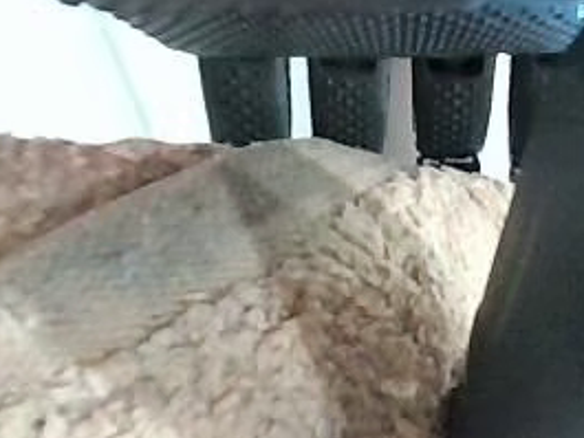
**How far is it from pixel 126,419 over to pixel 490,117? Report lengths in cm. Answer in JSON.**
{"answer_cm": 10.0}

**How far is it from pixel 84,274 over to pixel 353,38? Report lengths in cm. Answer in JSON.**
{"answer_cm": 4.7}

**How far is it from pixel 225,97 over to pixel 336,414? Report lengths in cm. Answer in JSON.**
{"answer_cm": 6.6}

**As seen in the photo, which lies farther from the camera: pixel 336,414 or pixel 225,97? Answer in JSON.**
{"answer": "pixel 225,97"}

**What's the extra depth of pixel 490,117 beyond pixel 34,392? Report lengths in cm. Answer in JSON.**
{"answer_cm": 6.2}

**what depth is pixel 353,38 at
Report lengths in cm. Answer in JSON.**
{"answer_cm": 7.7}

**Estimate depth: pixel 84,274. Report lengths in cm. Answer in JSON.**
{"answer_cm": 9.2}

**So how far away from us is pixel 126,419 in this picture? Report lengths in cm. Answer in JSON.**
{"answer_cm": 8.2}

